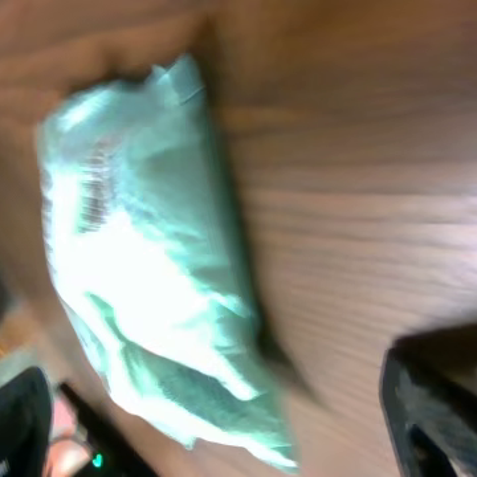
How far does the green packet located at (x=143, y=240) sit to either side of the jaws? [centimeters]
left by 1.5 centimeters
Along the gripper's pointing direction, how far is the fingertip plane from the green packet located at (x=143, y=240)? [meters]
0.026 meters
